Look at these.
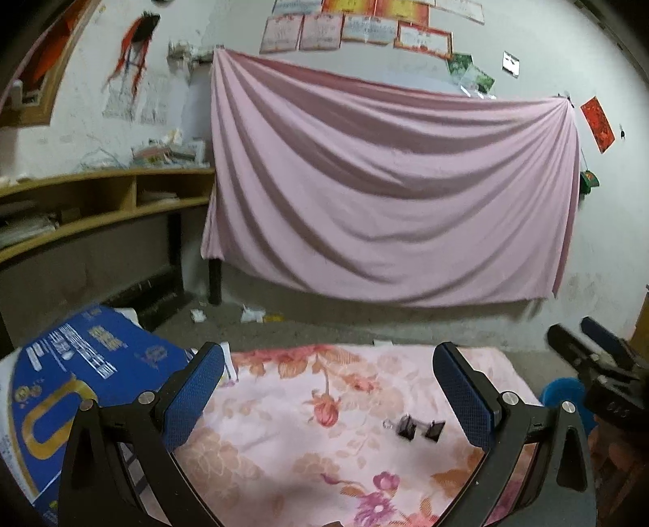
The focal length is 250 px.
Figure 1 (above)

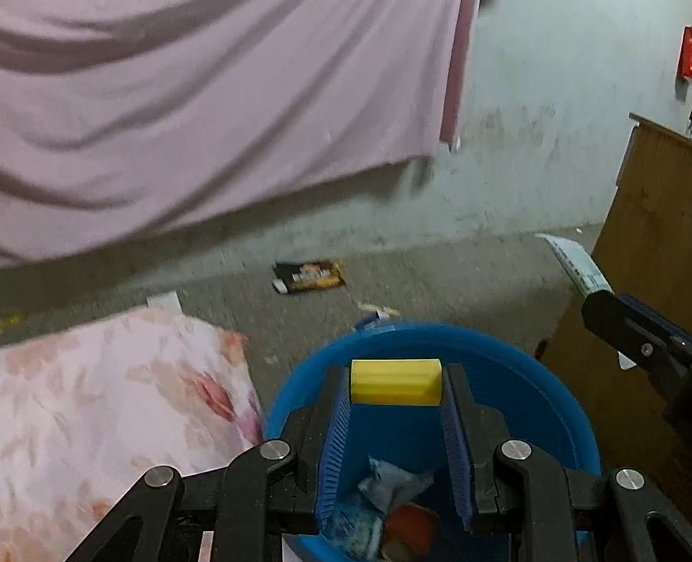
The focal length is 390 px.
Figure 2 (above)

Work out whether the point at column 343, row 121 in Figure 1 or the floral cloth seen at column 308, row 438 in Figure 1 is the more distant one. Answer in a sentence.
Ranking the point at column 343, row 121 in Figure 1 and the floral cloth seen at column 308, row 438 in Figure 1 by depth, the farther comes out as the point at column 343, row 121 in Figure 1.

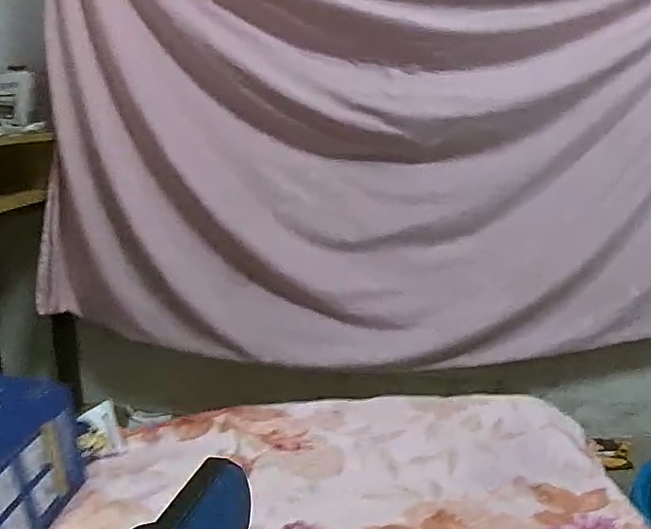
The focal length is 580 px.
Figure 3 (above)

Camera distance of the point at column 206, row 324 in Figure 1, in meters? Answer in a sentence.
The camera depth at the point at column 206, row 324 in Figure 1 is 1.04 meters.

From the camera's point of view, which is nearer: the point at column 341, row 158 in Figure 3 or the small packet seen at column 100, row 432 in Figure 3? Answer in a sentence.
For the point at column 341, row 158 in Figure 3 versus the small packet seen at column 100, row 432 in Figure 3, closer to the camera is the small packet seen at column 100, row 432 in Figure 3.

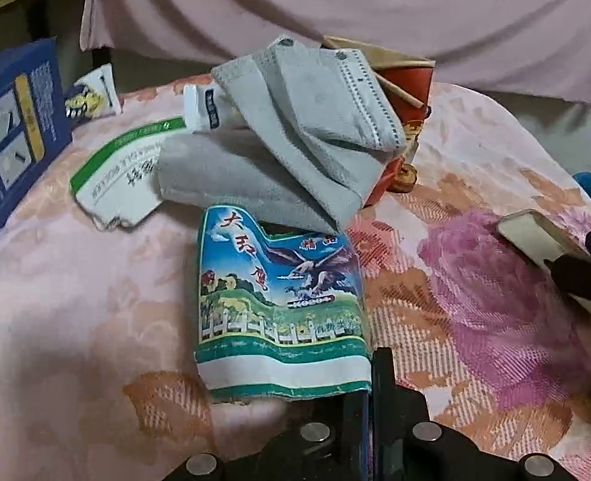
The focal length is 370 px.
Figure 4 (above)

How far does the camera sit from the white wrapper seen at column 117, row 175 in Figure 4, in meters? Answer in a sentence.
The white wrapper seen at column 117, row 175 in Figure 4 has a depth from the camera of 0.16 meters.

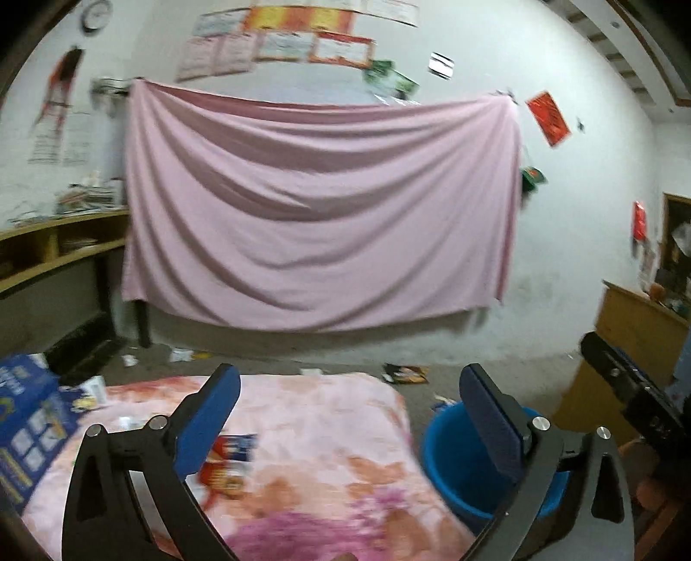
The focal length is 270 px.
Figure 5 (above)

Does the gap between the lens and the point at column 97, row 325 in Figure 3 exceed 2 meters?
nope

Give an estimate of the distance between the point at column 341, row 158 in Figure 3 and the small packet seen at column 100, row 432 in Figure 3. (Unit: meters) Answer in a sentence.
As the crow flies, the point at column 341, row 158 in Figure 3 to the small packet seen at column 100, row 432 in Figure 3 is 0.88 meters.

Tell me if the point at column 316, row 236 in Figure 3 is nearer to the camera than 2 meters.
yep

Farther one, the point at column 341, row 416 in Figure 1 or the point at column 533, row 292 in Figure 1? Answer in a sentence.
Between the point at column 341, row 416 in Figure 1 and the point at column 533, row 292 in Figure 1, the greater distance from the camera belongs to the point at column 533, row 292 in Figure 1.

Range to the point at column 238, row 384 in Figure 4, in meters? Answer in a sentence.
The camera depth at the point at column 238, row 384 in Figure 4 is 0.09 meters.

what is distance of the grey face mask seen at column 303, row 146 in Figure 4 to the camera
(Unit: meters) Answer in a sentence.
The depth of the grey face mask seen at column 303, row 146 in Figure 4 is 0.13 meters.

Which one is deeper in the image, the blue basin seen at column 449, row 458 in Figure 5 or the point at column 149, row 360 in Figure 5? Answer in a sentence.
Of the point at column 149, row 360 in Figure 5 and the blue basin seen at column 449, row 458 in Figure 5, the one sitting further away is the point at column 149, row 360 in Figure 5.

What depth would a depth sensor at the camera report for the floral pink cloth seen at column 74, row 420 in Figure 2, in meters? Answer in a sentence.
The estimated depth of the floral pink cloth seen at column 74, row 420 in Figure 2 from the camera is 0.20 meters.

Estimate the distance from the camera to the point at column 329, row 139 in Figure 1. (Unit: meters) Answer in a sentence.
The point at column 329, row 139 in Figure 1 has a depth from the camera of 0.88 meters.

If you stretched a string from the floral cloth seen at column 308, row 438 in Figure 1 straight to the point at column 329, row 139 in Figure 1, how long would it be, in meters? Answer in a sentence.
From the floral cloth seen at column 308, row 438 in Figure 1 to the point at column 329, row 139 in Figure 1 it is 0.97 meters.

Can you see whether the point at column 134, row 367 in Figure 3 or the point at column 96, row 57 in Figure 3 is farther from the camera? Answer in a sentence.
Comparing the point at column 96, row 57 in Figure 3 and the point at column 134, row 367 in Figure 3, the more distant object is the point at column 134, row 367 in Figure 3.

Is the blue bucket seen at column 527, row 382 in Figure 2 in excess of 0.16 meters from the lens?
yep

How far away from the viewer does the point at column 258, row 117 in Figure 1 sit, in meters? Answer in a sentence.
The camera depth at the point at column 258, row 117 in Figure 1 is 0.86 meters.

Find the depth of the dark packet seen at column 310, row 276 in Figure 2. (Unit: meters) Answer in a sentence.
The range from the camera to the dark packet seen at column 310, row 276 in Figure 2 is 1.18 meters.

